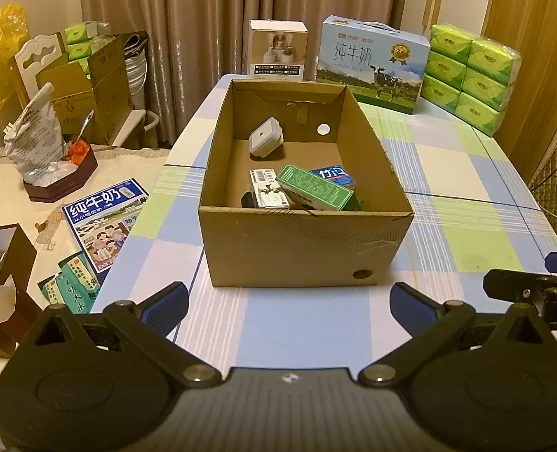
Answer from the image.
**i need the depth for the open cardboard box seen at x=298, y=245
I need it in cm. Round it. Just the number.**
31

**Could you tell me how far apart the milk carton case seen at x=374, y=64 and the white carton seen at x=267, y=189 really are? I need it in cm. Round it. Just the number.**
50

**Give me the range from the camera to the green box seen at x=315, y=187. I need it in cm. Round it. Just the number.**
38

